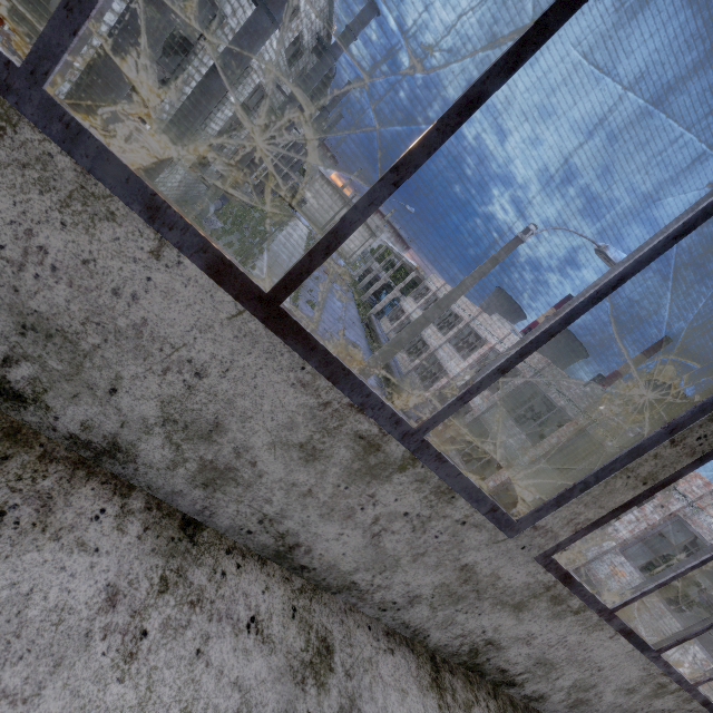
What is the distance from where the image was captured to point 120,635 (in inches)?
38.8

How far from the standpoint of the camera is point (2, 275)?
97cm

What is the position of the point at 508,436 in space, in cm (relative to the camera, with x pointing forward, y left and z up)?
(1827, -779, -408)

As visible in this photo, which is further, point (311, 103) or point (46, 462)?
point (311, 103)

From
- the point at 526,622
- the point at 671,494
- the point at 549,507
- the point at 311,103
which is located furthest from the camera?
the point at 311,103

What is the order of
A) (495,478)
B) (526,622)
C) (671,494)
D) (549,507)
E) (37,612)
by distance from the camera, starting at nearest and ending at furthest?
(37,612) < (549,507) < (526,622) < (671,494) < (495,478)

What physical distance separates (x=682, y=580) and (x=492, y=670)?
162 ft

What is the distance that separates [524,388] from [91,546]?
70.0 ft

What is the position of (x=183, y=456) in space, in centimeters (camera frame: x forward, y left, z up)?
(127, 62, -36)

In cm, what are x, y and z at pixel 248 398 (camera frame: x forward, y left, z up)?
(120, 36, -14)

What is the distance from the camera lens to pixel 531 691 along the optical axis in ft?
7.56

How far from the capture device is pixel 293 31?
13930 mm

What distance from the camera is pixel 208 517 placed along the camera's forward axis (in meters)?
1.41

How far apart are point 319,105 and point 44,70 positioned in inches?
1388

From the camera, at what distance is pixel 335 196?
228 ft

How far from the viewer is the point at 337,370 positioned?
1184mm

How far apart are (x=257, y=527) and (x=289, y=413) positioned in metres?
0.57

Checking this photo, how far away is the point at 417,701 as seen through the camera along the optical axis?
1.65 meters

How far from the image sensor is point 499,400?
793 inches

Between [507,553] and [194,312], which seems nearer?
[194,312]

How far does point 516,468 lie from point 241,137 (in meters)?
21.9

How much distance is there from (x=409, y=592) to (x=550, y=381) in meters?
19.6
